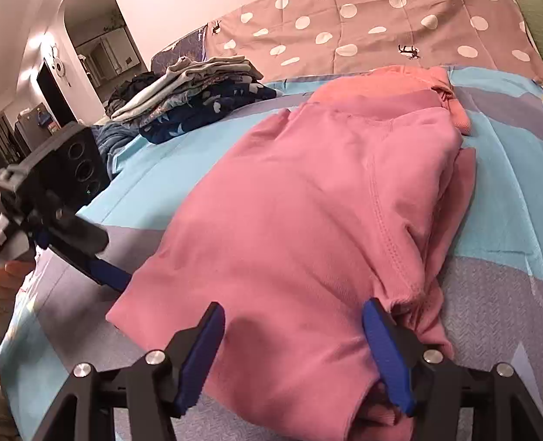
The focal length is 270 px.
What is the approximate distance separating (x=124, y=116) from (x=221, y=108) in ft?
0.70

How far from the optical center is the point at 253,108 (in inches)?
17.47

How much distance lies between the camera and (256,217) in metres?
0.15

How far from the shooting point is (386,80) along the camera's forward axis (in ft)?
1.00

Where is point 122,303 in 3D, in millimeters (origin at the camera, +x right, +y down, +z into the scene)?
(-97, 51, 147)

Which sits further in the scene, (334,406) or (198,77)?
(198,77)

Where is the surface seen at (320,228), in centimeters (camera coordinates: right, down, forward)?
(2.5, 0.4, 13.5)

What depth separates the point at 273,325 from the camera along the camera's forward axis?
107 mm

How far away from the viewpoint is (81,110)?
2.55 metres

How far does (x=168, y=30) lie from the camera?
1357mm

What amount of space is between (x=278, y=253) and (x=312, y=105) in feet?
0.70

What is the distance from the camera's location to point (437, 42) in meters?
0.58

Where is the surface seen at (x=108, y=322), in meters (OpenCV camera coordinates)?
(-0.130, 0.078, 0.171)

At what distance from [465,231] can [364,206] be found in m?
0.07

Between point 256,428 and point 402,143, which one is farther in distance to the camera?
point 402,143

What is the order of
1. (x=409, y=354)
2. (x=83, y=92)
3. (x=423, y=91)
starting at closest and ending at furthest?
(x=409, y=354) → (x=423, y=91) → (x=83, y=92)

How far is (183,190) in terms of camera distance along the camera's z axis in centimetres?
28.7

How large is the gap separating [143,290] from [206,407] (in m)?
0.08

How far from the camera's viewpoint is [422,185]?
0.13 m

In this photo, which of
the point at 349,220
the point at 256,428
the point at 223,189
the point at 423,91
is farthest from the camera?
the point at 423,91

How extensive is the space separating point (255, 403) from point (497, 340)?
0.357ft

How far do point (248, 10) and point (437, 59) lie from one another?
0.95 meters
